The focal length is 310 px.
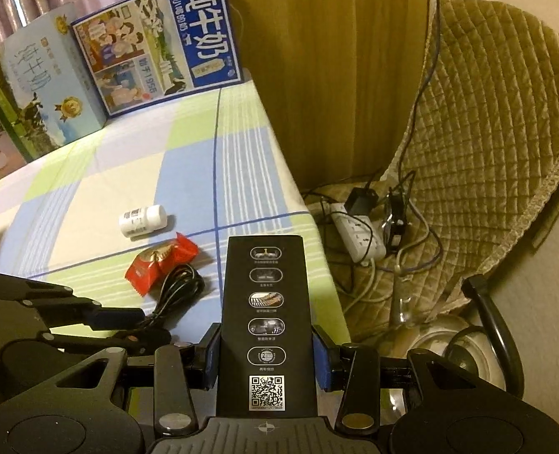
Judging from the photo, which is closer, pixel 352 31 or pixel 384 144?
pixel 352 31

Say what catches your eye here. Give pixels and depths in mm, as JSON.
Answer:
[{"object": "black box", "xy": [265, 302], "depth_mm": 136}]

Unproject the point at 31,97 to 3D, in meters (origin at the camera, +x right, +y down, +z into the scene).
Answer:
(-0.451, -0.257, 0.406)

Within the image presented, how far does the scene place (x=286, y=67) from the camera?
24.81 inches

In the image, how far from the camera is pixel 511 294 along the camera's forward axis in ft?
1.769

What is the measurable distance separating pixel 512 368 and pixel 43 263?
20.56 inches

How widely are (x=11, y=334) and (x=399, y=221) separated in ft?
1.976

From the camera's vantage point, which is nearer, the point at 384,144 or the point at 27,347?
the point at 27,347

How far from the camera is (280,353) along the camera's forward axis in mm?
118

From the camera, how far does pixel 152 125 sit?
0.479m

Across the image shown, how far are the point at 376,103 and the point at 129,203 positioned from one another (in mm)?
656

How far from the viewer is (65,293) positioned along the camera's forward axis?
193mm

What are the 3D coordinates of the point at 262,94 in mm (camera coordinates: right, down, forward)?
(-35, -304, 668)

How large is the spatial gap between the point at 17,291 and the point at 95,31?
1.591 feet

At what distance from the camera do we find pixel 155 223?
0.300 m

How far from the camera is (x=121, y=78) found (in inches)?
19.04

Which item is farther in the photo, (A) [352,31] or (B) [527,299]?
(A) [352,31]

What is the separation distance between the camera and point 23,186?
17.40 inches
